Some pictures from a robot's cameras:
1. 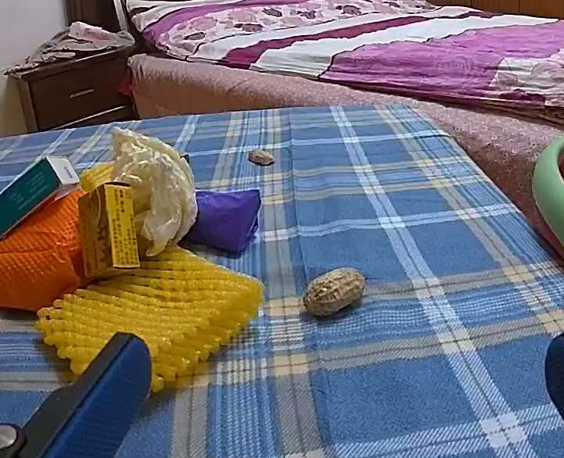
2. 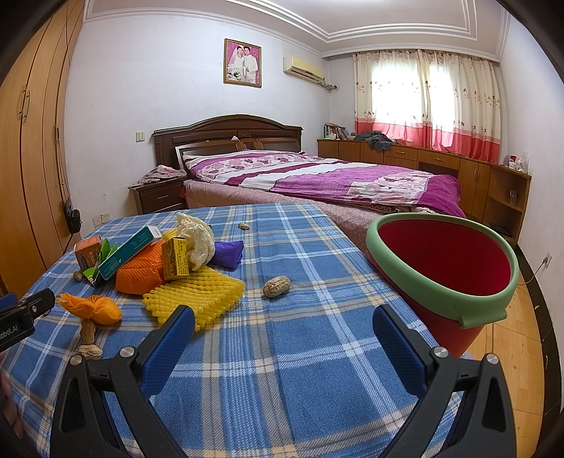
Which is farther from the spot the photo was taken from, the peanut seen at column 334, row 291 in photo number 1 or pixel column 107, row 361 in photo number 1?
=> The peanut seen at column 334, row 291 in photo number 1
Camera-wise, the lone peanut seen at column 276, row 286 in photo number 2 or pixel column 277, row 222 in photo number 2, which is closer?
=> The lone peanut seen at column 276, row 286 in photo number 2
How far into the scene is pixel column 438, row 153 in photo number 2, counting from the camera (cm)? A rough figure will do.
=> 211 cm
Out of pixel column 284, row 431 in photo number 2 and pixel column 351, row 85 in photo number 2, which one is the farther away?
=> Pixel column 351, row 85 in photo number 2
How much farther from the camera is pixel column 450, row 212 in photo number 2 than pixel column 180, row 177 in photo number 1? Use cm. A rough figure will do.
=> 30 cm
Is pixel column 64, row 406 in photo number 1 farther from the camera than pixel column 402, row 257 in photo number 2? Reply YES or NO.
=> NO
